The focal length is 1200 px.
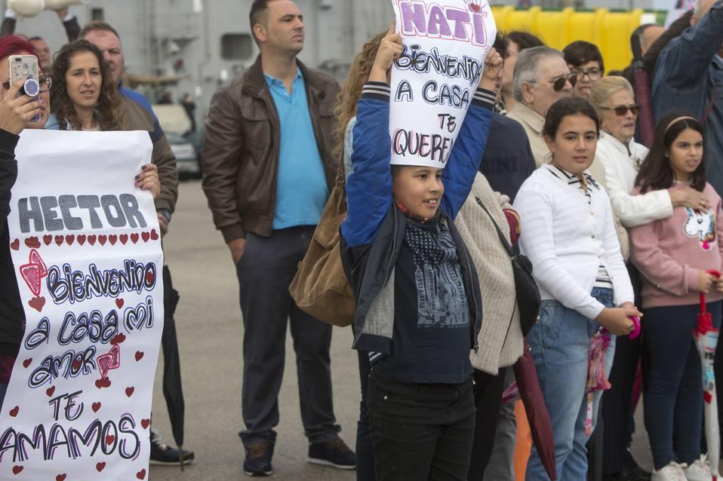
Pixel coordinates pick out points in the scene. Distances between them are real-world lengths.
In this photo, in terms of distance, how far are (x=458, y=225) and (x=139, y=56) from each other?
3956 cm

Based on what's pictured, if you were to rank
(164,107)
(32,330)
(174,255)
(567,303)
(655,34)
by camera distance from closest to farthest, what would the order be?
(32,330) < (567,303) < (655,34) < (174,255) < (164,107)

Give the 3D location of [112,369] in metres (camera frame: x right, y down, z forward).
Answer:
(-0.89, 0.46, 4.36)

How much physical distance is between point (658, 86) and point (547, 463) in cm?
283

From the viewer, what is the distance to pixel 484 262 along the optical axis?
15.1ft

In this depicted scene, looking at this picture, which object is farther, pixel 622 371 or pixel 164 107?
pixel 164 107

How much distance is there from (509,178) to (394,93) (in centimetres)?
130

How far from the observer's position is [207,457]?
6.71m

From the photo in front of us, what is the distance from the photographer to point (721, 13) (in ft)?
19.9

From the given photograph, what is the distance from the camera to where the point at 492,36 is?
447cm

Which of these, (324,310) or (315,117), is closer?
(324,310)

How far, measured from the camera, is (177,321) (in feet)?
35.1

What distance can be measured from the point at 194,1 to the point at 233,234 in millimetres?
34074

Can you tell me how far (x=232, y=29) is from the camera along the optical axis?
44.5m

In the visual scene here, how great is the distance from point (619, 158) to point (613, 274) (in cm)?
106

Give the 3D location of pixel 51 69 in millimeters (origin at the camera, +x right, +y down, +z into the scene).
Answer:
(-1492, -825, 5823)

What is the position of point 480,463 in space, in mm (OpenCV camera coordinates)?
(478, 895, 4837)

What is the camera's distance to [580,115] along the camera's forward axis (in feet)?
16.7

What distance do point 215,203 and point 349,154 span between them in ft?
7.33

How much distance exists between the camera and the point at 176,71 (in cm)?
4320

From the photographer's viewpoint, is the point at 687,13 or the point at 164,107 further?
the point at 164,107

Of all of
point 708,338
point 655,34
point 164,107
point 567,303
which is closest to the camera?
point 567,303

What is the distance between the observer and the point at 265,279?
6.36 m
